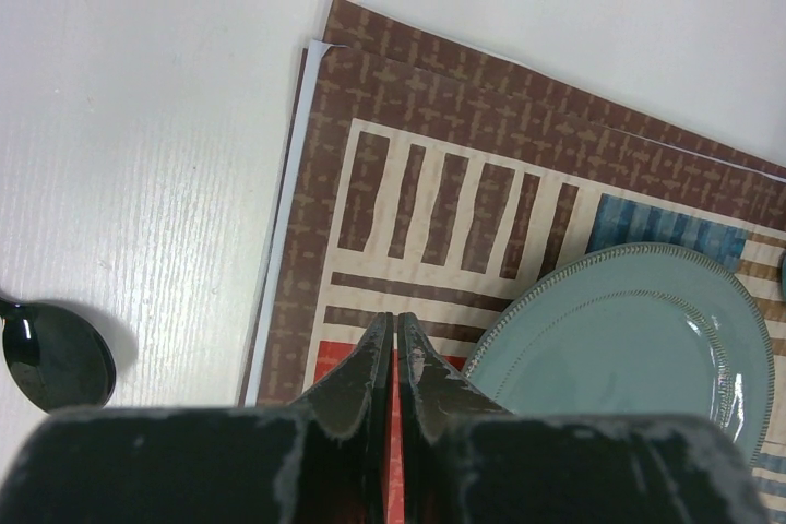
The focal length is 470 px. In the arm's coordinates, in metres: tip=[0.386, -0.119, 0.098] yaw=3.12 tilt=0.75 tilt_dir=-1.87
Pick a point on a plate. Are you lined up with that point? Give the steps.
Plate: pixel (633, 335)
Going straight down, the gripper lands at: (353, 274)
Offset right in the image ≈ 0.160 m
Offset up in the image ≈ -0.044 m
Image right, in the arm's axes = (cos(yaw), sin(yaw)) = (cos(3.12), sin(3.12)) = (-1.000, 0.022)
Image up, in the arm's axes = (-sin(yaw), cos(yaw)) = (-0.022, -1.000)
Move = offset right · image right + offset up · image up = 0.160 · (-1.000, 0.022) + (-0.044) · (-0.022, -1.000) = (-0.159, 0.048) m
New position = tip + move = (0.386, -0.119) + (-0.159, 0.048) = (0.227, -0.071) m
Distance to move = √((-0.159)² + 0.048²) = 0.166 m
Lined up (within 0.02 m)? 0.166 ≥ 0.02, so no
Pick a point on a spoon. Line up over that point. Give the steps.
Spoon: pixel (58, 355)
Going straight down, the gripper lands at: (353, 274)
Offset right in the image ≈ -0.126 m
Offset up in the image ≈ -0.026 m
Image right, in the arm's axes = (cos(yaw), sin(yaw)) = (cos(3.12), sin(3.12)) = (-1.000, 0.022)
Image up, in the arm's axes = (-sin(yaw), cos(yaw)) = (-0.022, -1.000)
Move = offset right · image right + offset up · image up = -0.126 · (-1.000, 0.022) + (-0.026) · (-0.022, -1.000) = (0.127, 0.023) m
New position = tip + move = (0.386, -0.119) + (0.127, 0.023) = (0.513, -0.096) m
Distance to move = √(0.127² + 0.023²) = 0.129 m
Already lined up (within 0.02 m)? 0.129 ≥ 0.02, so no
